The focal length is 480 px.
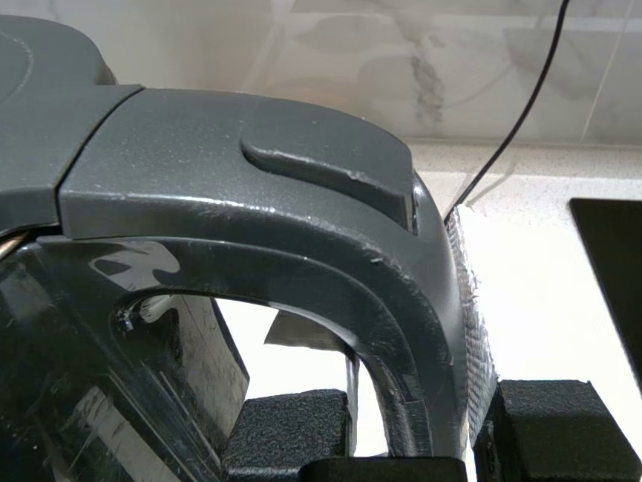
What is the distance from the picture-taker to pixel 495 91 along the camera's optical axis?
60.5 cm

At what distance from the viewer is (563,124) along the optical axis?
621mm

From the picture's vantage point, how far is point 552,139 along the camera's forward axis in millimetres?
638

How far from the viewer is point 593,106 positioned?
23.56 inches

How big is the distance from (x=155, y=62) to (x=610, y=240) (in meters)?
0.558

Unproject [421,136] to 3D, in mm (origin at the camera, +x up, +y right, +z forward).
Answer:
(146, 142, 663)

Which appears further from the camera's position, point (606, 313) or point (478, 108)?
point (478, 108)

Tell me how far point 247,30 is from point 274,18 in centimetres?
3.8

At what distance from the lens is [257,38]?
60.0cm

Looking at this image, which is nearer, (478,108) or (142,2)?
(142,2)

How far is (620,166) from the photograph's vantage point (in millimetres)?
636

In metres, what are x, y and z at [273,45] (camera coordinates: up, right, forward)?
(0.241, -0.057, 0.605)

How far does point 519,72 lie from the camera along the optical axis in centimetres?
58.3

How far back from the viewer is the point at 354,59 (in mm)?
603

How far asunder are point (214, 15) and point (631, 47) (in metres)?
0.498

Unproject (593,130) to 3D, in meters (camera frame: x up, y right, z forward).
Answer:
(0.149, 0.367, 0.620)

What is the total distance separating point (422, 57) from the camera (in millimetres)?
589

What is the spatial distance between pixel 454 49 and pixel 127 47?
0.364 m

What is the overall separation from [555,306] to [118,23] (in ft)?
1.667

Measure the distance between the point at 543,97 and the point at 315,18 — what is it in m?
0.304
